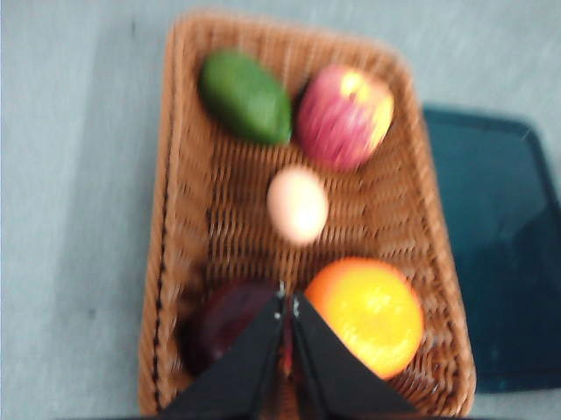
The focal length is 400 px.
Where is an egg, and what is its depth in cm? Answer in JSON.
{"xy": [298, 204], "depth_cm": 28.1}
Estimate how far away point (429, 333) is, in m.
0.271
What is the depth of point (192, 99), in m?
0.293
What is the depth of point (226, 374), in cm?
8.0
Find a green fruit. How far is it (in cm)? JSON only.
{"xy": [244, 95], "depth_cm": 28.7}
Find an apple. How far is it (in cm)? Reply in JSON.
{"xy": [344, 116], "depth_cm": 28.2}
